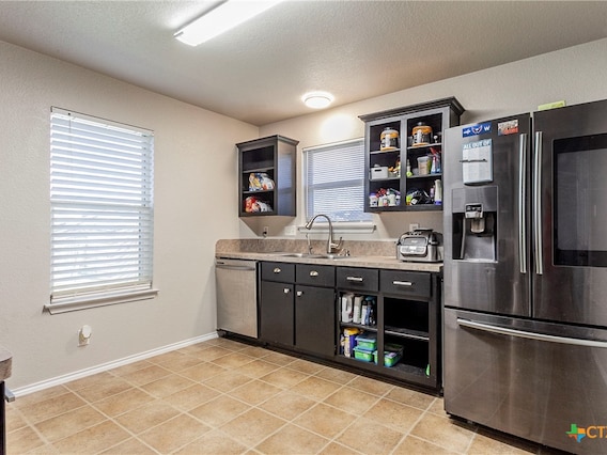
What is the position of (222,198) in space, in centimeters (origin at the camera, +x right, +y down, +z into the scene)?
(-93, -34, 417)

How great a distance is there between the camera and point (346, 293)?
3093 millimetres

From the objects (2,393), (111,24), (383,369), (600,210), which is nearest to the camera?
(2,393)

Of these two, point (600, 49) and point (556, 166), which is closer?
point (556, 166)

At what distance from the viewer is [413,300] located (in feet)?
9.13

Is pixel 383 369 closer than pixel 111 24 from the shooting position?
No

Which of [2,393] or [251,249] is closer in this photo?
[2,393]

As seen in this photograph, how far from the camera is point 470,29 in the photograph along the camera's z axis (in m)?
2.34

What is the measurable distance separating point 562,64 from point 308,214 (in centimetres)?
265

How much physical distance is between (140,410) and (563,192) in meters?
2.89

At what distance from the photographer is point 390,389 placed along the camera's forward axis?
8.83 ft

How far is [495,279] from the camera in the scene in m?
2.04

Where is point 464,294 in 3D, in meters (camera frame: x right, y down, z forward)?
(0.99, 0.41, 2.16)

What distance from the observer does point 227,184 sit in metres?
4.23

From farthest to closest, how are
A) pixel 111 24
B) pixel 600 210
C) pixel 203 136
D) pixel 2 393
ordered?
pixel 203 136 > pixel 111 24 > pixel 600 210 > pixel 2 393

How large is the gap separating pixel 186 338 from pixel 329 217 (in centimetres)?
198

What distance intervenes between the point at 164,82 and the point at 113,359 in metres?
2.50

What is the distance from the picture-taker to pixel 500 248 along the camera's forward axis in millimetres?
2027

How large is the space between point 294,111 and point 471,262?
2.66 m

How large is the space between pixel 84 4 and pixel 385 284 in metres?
2.71

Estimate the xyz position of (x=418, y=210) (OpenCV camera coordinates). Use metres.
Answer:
(0.98, -0.14, 3.00)

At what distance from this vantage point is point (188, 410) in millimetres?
2391

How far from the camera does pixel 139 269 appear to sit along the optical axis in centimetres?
344
